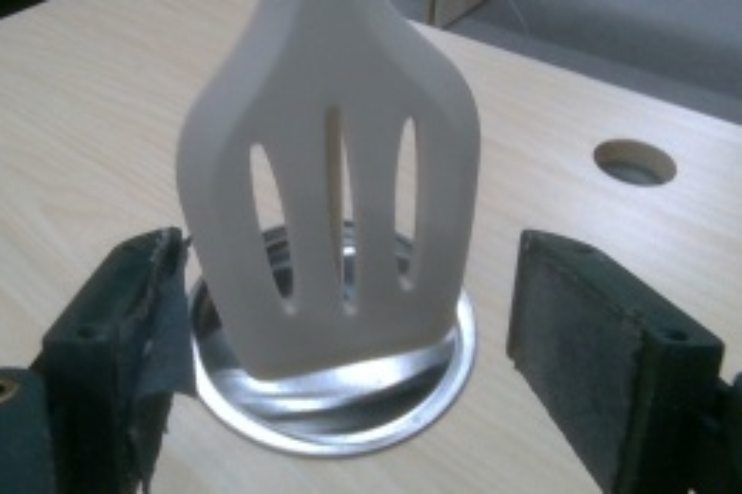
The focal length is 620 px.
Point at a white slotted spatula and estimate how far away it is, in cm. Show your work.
Pixel: (331, 72)
Opposite edges: (177, 156), (466, 93)
Size in the image = sqrt((466 - 177)^2 + (156 - 93)^2) = 296 px
True size ≈ 7.2 cm
Depth = focal length * true size / size in the image = 620 * 7.2 / 296 = 15.1 cm
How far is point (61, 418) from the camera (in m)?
0.071
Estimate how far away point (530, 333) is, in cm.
10.0
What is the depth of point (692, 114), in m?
0.430
